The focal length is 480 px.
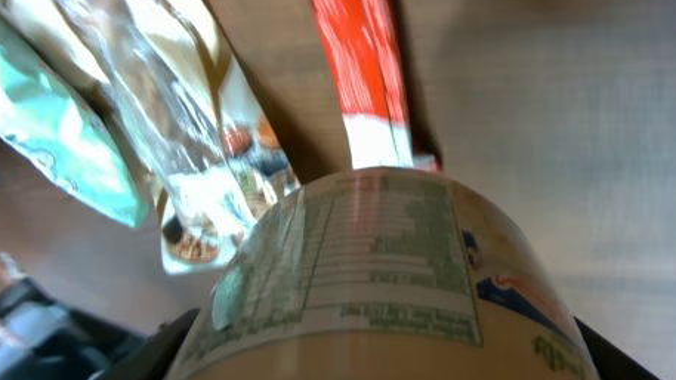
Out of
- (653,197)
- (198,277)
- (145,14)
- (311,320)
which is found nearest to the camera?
(311,320)

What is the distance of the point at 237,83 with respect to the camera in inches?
8.03

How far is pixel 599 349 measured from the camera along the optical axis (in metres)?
0.073

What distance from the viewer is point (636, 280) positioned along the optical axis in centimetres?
16.5

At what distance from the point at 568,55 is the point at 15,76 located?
0.729 feet

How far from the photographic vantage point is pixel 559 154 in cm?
15.0

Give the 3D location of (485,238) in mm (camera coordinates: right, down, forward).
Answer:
(25, 8, 79)

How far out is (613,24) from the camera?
116 mm

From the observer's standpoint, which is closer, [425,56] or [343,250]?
[343,250]

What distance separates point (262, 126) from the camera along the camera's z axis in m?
0.205

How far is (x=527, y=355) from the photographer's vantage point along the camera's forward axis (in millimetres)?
60

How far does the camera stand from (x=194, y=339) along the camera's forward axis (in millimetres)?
73

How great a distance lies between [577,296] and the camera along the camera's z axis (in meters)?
0.187

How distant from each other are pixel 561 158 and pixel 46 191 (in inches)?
18.80

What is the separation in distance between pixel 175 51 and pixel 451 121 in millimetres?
116

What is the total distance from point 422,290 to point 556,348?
0.80 inches

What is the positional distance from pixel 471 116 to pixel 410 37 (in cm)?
3.3

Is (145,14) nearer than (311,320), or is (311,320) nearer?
(311,320)

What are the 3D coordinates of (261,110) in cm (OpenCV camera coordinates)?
(-3.2, -3.4, 20.6)

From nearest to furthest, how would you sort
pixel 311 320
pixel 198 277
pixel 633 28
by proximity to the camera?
pixel 311 320
pixel 633 28
pixel 198 277

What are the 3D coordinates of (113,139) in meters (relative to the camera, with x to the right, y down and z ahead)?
(-0.123, -0.028, 0.276)

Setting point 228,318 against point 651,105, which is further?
point 651,105

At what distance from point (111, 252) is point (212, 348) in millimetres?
473
